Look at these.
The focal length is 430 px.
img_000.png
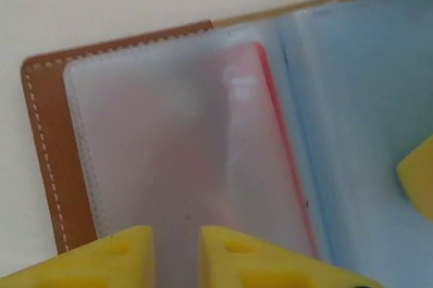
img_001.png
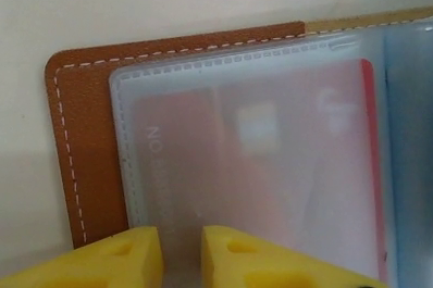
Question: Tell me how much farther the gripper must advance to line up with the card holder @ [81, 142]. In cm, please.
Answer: About 0.8 centimetres.

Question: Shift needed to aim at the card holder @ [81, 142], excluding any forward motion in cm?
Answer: Left by 2.1 centimetres, then up by 2.2 centimetres.

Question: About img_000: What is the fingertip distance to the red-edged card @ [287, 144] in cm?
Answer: About 5.2 centimetres.

